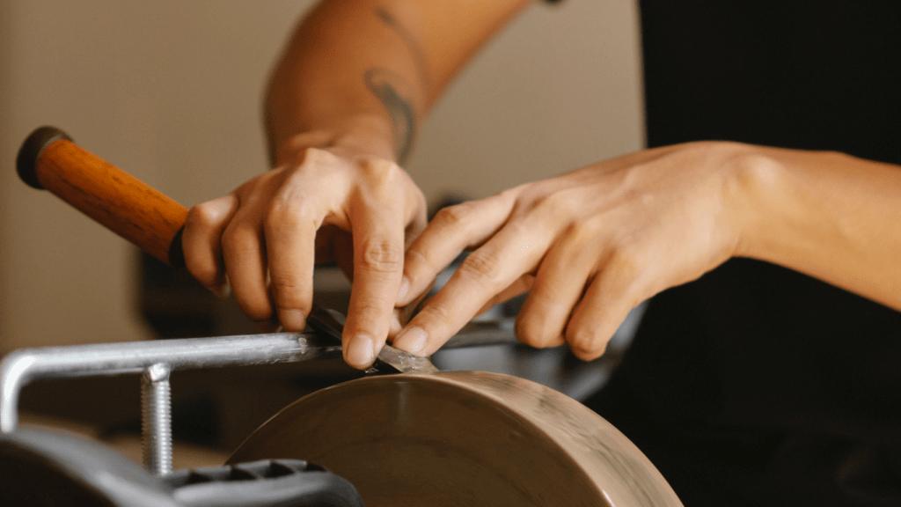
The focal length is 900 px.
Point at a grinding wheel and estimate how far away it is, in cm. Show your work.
Pixel: (460, 444)
Endpoints: (262, 426), (659, 473)
Size in pixels = sqrt((659 - 262)^2 + (473 - 426)^2) = 400 px
Real size: about 16.8 cm
Depth = focal length * real size / size in pixels = 900 * 16.8 / 400 = 37.8 cm
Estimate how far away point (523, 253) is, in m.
0.52
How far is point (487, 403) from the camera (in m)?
0.36
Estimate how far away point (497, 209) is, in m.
0.54
